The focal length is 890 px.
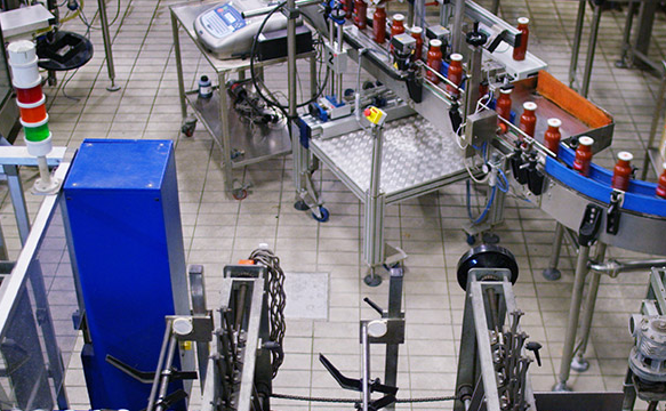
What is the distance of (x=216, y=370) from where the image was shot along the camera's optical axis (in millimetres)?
2680

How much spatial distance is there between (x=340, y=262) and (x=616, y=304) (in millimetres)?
1715

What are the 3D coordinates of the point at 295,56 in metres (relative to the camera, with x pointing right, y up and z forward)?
(-0.24, 0.95, 5.75)

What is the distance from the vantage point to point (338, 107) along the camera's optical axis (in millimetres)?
5749

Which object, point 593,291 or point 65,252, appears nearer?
point 65,252

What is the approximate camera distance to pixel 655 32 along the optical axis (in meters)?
8.41

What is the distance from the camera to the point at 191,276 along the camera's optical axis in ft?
9.77

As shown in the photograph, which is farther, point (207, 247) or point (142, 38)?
point (142, 38)

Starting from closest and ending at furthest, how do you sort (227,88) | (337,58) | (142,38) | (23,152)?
(23,152)
(337,58)
(227,88)
(142,38)

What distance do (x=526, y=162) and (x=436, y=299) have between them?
4.23 ft

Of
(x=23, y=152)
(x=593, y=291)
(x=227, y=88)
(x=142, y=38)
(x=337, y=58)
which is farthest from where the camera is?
(x=142, y=38)

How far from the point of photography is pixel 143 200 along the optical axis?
3.17 meters

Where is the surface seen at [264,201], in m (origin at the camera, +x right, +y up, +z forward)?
(-0.47, 0.03, 6.22)

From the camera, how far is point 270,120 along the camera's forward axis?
6555 mm

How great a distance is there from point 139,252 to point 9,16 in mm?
4122

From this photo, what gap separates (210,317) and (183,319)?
0.09 m

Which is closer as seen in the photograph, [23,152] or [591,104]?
[23,152]

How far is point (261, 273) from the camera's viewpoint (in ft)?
10.1

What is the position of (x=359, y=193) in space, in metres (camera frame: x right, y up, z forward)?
(0.15, 0.07, 5.23)

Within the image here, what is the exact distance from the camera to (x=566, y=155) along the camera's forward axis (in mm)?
4363

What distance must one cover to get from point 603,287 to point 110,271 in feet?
11.0

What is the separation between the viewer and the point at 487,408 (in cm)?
270

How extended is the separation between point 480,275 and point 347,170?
2350mm
